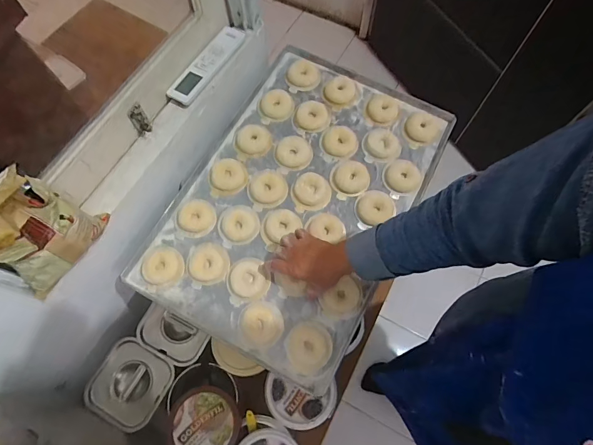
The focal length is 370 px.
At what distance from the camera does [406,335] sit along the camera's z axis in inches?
48.92

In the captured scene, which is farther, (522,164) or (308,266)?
(308,266)

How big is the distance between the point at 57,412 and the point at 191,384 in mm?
219

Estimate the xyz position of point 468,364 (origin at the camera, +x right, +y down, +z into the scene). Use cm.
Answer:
(22.5, 18.6, 48.1)

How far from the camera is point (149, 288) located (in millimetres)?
647

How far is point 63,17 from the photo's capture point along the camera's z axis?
5.179 ft

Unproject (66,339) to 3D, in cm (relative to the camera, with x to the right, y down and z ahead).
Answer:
(-40.6, 20.6, 65.0)

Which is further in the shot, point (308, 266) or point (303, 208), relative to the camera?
point (303, 208)

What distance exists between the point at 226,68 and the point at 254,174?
20.3 centimetres

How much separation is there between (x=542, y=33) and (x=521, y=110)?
327 millimetres

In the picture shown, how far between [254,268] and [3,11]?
0.487m

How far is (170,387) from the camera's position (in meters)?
0.679

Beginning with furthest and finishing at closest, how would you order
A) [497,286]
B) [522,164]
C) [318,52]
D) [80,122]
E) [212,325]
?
[318,52], [80,122], [212,325], [497,286], [522,164]

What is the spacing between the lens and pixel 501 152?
1.452 metres

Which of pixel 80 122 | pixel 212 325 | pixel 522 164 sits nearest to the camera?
pixel 522 164

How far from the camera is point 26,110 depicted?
735 millimetres

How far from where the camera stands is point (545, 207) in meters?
0.289

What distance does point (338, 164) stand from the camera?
722 millimetres

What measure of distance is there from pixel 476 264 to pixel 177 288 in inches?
18.69

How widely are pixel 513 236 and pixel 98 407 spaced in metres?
0.722

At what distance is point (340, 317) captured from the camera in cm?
62.8

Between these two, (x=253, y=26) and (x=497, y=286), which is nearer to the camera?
(x=497, y=286)

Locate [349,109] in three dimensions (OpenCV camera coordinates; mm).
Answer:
(112, -238, 772)
